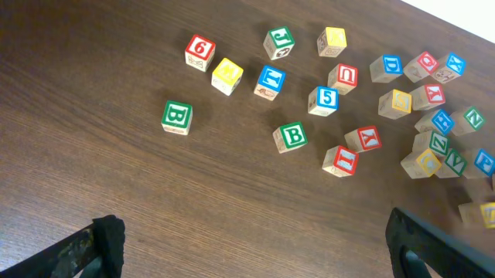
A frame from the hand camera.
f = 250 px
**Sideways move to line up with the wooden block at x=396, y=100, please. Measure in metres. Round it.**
right by 0.21 meters

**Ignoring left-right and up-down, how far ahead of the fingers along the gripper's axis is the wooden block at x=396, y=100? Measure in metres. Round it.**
0.28 meters

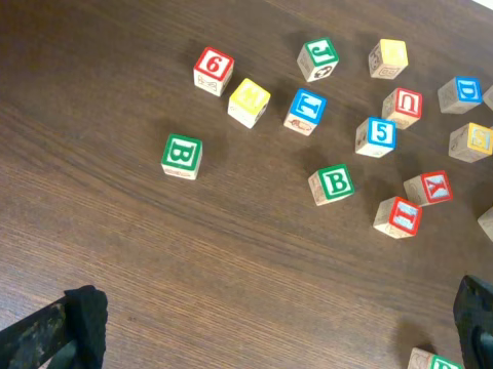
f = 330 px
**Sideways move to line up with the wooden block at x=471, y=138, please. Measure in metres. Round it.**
right by 0.22 meters

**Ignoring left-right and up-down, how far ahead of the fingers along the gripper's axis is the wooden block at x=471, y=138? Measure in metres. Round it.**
0.27 meters

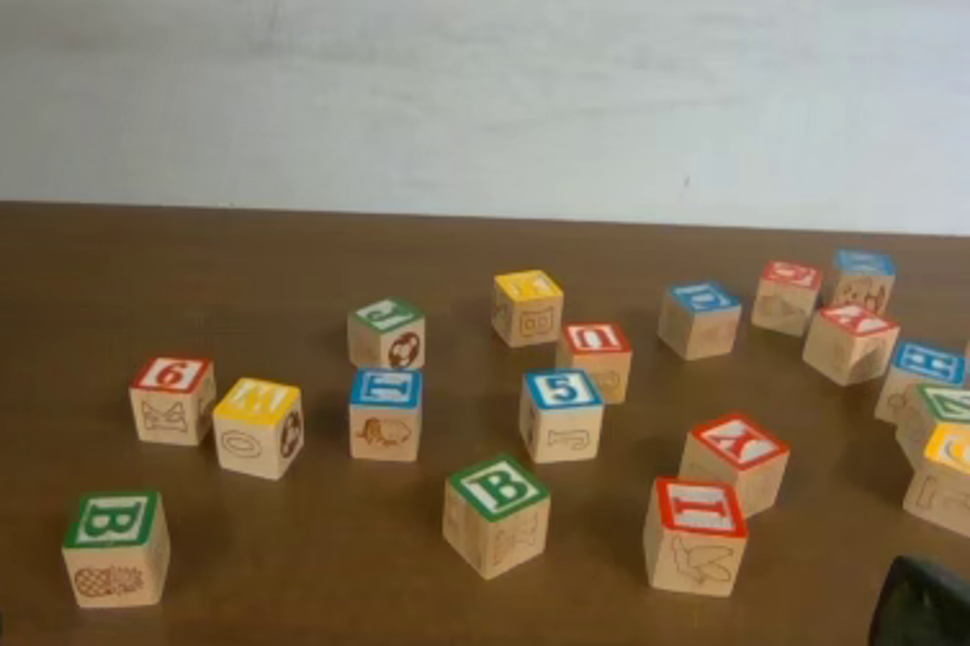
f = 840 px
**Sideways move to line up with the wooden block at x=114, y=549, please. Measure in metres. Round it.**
left by 0.10 meters

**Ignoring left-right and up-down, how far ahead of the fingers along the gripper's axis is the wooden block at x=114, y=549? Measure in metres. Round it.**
0.16 meters

